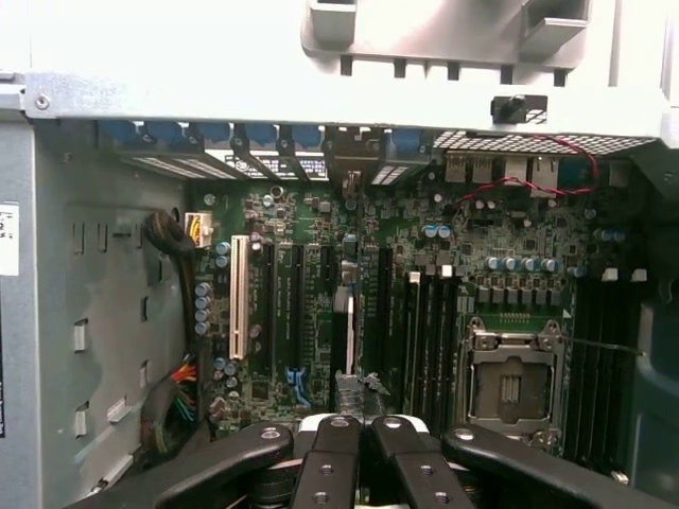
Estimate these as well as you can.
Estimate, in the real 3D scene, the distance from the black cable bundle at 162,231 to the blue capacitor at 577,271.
Roughly 277 millimeters
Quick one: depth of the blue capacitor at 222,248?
Roughly 292 millimeters
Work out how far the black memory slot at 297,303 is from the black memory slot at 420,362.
Roughly 98 millimeters
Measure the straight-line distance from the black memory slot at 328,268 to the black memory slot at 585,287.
Roughly 185 millimeters
